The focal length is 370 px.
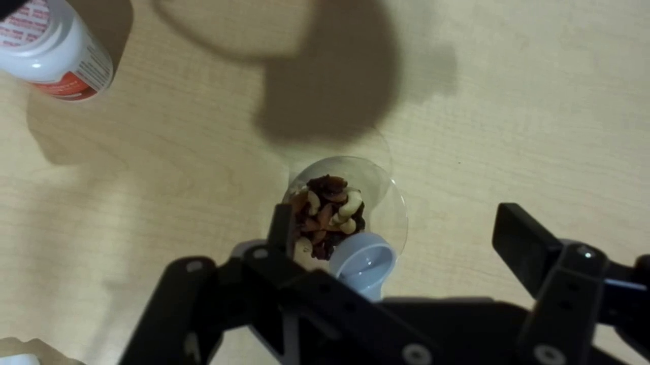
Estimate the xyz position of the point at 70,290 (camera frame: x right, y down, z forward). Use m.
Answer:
(-0.178, 0.074, 0.259)

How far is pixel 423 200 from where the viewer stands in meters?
0.338

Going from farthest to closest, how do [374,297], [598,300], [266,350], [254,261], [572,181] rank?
[572,181] → [266,350] → [374,297] → [254,261] → [598,300]

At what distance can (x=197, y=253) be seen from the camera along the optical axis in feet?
0.929

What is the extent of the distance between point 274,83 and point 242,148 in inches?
2.35

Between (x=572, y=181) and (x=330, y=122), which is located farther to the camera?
(x=572, y=181)

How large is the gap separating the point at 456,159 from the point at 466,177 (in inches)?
0.77

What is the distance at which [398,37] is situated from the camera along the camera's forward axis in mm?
337

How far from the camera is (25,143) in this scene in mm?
256

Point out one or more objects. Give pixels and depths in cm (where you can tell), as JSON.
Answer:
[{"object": "grey measuring spoon", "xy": [363, 264], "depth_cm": 23.4}, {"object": "clear glass cup", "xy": [382, 203]}]

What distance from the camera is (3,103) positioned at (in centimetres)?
25.3

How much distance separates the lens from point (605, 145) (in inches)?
15.67

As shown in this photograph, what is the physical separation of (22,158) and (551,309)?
31.3 centimetres

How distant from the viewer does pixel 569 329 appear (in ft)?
0.252

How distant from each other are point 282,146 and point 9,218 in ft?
0.630

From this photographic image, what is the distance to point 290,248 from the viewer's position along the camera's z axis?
131mm

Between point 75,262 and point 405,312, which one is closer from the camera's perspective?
point 405,312

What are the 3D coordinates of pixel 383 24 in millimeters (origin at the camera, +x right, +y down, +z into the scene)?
(50, -143, 334)
